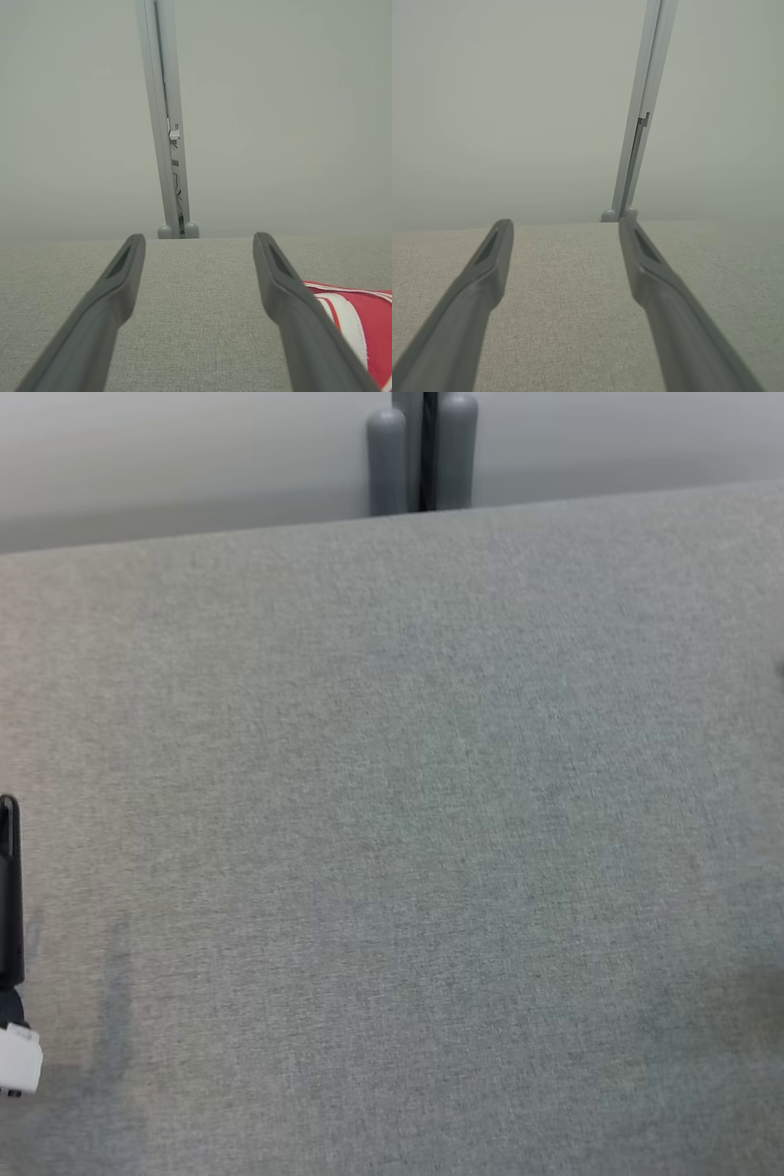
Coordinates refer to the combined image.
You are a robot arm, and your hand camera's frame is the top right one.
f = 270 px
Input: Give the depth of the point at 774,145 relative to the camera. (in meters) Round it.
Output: ~0.81m.
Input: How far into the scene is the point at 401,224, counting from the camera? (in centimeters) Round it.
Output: ~60cm.
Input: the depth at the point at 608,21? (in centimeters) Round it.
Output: ~56cm.
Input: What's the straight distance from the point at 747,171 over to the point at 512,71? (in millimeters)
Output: ~727mm.
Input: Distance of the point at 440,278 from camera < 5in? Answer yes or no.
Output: No.
